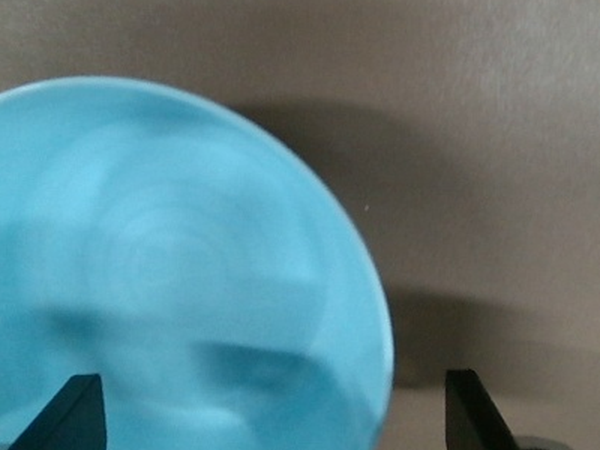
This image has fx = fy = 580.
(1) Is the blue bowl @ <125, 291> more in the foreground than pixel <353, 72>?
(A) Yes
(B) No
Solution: B
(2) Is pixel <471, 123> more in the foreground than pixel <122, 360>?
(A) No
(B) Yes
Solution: B
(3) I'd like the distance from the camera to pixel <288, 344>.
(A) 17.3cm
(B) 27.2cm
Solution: A
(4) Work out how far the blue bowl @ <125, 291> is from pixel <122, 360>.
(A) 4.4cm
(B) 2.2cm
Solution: B
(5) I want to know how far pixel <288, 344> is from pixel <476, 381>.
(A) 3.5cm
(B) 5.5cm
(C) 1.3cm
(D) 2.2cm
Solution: B
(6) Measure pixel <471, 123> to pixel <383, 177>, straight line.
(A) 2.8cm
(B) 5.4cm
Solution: A
